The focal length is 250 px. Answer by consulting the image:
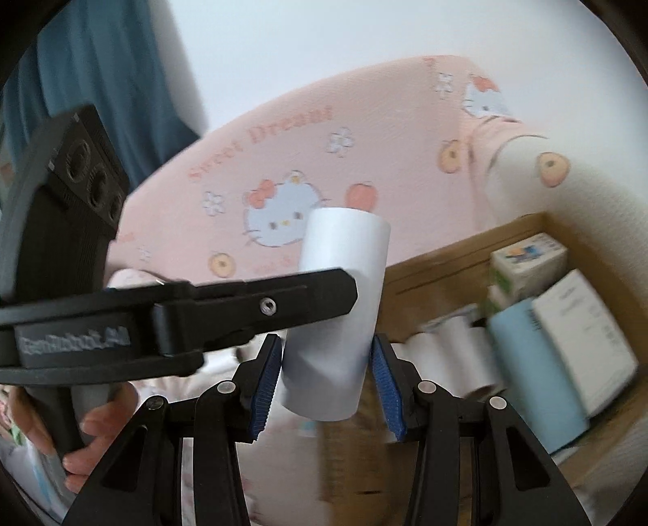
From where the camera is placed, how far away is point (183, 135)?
0.50 m

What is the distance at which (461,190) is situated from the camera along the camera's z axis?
467 mm

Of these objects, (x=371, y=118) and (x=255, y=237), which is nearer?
(x=371, y=118)

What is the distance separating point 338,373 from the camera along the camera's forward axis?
107 mm

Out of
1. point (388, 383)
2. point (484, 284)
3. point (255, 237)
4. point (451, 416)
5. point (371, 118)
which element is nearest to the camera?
point (451, 416)

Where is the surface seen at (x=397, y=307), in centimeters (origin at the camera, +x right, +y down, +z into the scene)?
(8.7, 5.2, 28.3)

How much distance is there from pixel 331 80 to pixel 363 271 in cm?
47.8

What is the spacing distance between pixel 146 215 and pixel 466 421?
0.72 metres

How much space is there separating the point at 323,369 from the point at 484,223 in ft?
1.74

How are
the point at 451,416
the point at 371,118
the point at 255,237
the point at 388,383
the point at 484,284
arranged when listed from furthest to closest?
the point at 255,237 → the point at 371,118 → the point at 484,284 → the point at 388,383 → the point at 451,416

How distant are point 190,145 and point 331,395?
2.105ft

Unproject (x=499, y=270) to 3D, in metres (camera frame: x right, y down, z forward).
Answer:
(0.212, 0.007, 0.248)

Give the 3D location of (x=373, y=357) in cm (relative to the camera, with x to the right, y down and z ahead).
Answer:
(2.4, 4.6, 11.5)

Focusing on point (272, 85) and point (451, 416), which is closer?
point (451, 416)

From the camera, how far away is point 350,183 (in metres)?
0.52

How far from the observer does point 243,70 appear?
0.44 m

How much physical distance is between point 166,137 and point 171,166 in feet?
0.33

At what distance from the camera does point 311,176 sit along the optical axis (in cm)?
51.6

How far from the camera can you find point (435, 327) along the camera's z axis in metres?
0.29

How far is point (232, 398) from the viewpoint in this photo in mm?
71

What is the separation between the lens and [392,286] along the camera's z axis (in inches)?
10.76

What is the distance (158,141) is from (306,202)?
1.428 feet

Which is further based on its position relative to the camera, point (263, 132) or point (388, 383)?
point (263, 132)
